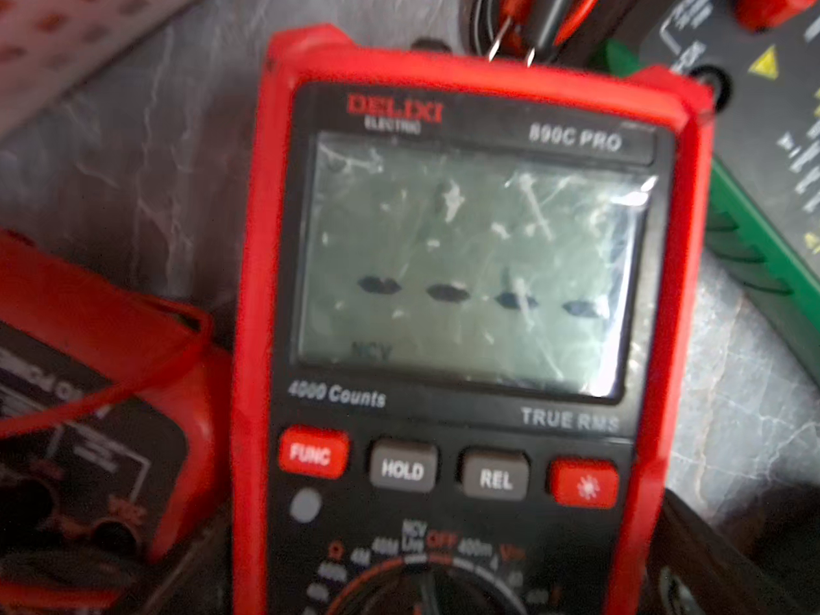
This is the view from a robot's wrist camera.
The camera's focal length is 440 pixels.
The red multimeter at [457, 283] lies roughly 0.05m from the fingertips.
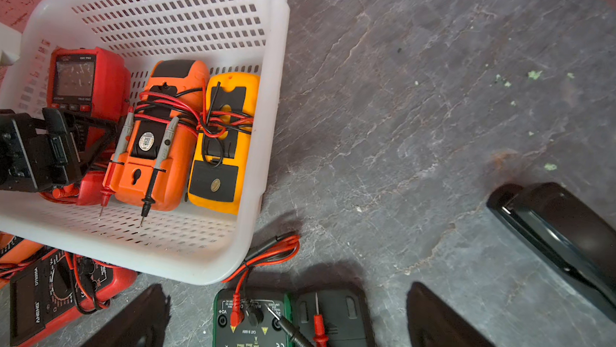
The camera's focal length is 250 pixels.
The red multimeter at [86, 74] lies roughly 0.33m from the fingertips.
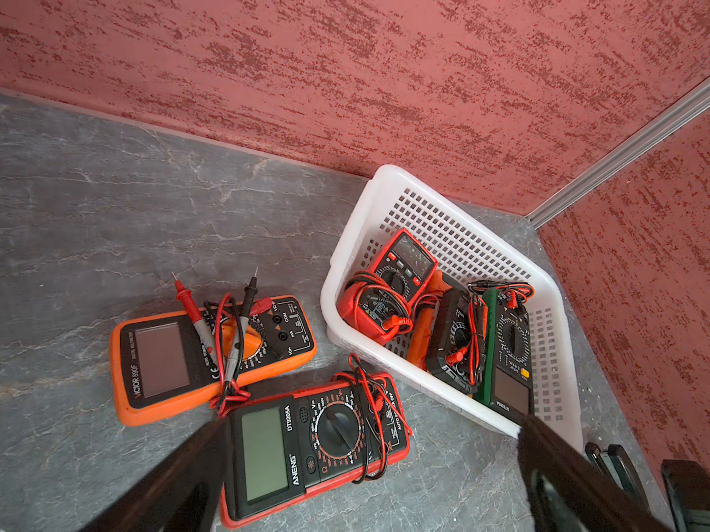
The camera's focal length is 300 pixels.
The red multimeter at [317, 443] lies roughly 0.23m from the fingertips.
